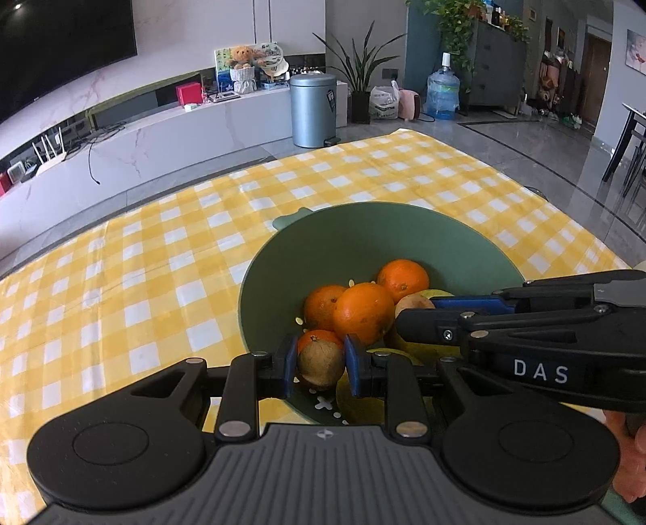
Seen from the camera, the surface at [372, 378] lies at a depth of 9.7 cm.
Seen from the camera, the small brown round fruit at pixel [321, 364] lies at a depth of 13.7 cm.
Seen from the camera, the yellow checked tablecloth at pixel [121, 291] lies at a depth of 28.4 cm.
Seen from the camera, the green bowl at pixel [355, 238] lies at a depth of 25.9 cm.
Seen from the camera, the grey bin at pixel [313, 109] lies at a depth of 140.6 cm.
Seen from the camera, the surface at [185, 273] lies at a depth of 30.5 cm.
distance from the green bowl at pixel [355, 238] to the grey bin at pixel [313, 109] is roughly 140.3 cm
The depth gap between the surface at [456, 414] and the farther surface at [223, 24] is 114.3 cm.
